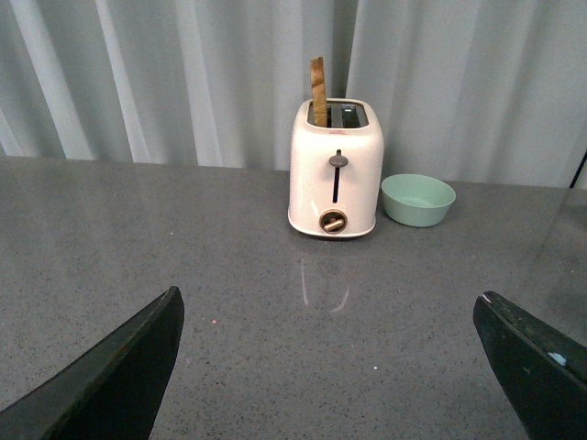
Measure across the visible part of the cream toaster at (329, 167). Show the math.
Actual span ≈ 12.3 cm
Opposite edges: (291, 166), (381, 170)
Span in the image = sqrt((381 - 291)^2 + (170 - 166)^2) = 90 px
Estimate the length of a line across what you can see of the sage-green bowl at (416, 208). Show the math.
Actual span ≈ 11.3 cm
Opposite edges: (383, 200), (454, 200)
Span in the image = 454 - 383 = 71 px
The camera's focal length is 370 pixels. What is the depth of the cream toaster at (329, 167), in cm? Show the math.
Distance = focal length * actual span / span in the image = 370 * 12.3 / 90 = 50.6 cm
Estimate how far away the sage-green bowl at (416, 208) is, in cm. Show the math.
Distance = focal length * actual span / span in the image = 370 * 11.3 / 71 = 58.9 cm
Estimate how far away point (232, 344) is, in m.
0.391
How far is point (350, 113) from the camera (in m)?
0.604
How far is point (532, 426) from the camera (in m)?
0.080
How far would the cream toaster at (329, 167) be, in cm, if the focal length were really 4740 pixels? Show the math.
Distance = focal length * actual span / span in the image = 4740 * 12.3 / 90 = 647.8 cm
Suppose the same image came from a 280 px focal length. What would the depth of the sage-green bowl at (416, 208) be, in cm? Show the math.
Distance = focal length * actual span / span in the image = 280 * 11.3 / 71 = 44.6 cm
